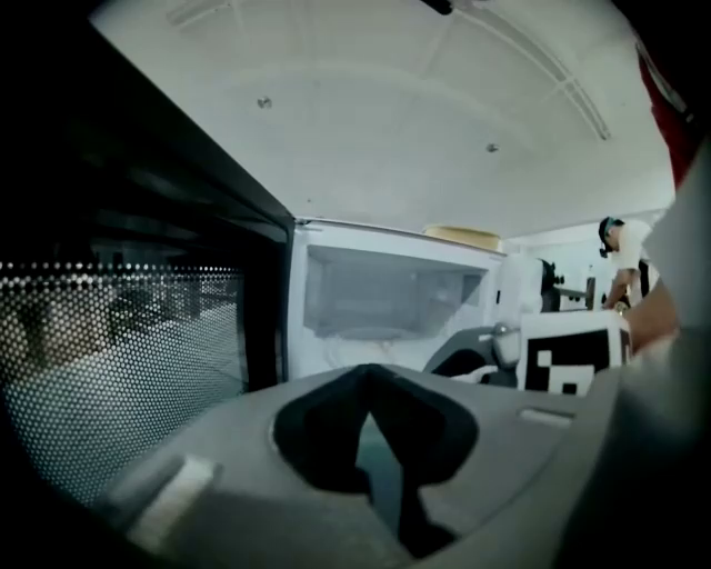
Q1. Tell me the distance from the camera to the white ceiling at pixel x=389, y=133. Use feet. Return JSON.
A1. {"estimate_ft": 8}

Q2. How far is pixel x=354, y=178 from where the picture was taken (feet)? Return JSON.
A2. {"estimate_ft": 11}

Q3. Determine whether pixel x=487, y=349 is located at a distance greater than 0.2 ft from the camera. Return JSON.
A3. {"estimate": true}

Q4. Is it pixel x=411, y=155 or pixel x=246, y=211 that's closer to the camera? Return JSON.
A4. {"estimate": "pixel x=246, y=211"}

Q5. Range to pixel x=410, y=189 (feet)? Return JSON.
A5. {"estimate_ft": 12}

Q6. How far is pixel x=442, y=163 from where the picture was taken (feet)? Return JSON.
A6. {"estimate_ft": 9}

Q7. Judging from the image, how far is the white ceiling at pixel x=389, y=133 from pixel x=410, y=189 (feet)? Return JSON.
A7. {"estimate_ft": 5}

